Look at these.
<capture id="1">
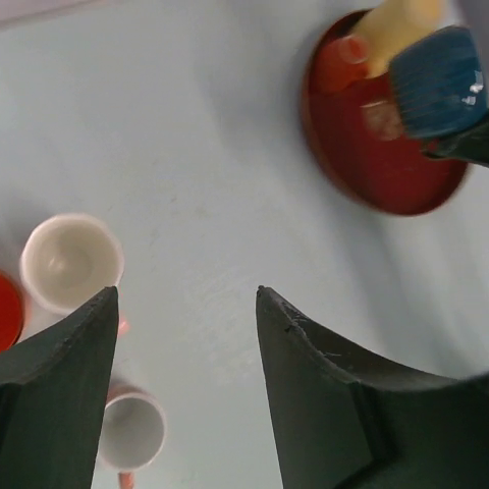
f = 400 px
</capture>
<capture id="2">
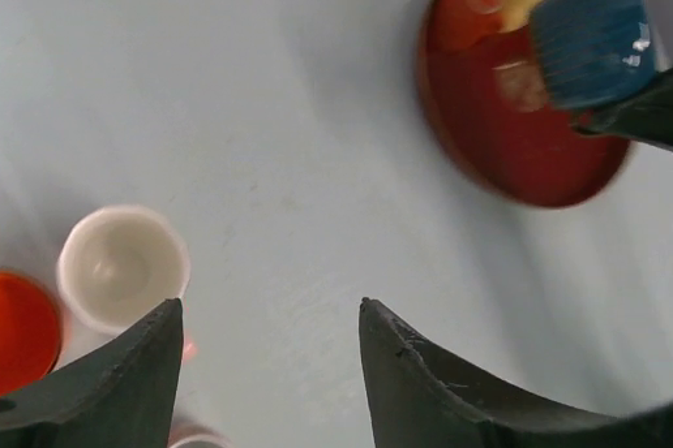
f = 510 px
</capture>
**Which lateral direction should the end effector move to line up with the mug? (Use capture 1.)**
right

